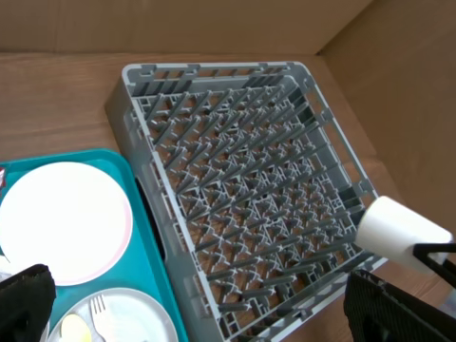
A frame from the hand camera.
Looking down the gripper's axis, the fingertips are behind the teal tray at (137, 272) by 0.298 meters.
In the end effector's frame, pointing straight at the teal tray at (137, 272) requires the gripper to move down.
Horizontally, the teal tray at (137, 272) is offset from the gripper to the left.
